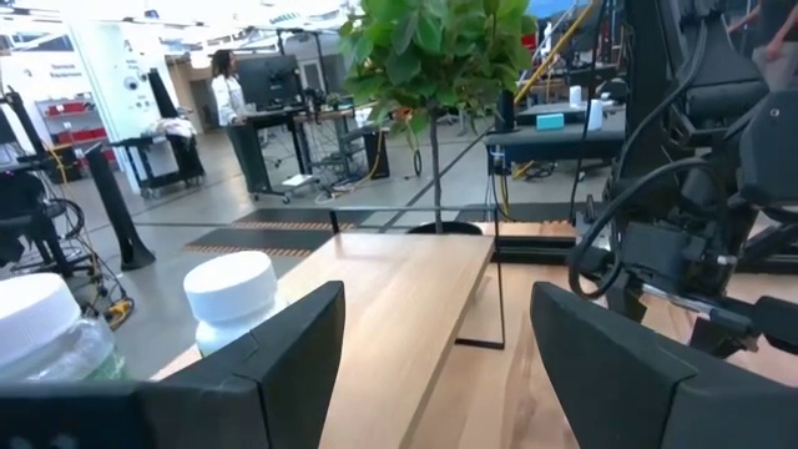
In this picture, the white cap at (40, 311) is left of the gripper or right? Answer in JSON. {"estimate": "left"}
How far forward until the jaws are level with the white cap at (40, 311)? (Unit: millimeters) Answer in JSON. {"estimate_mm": 33}
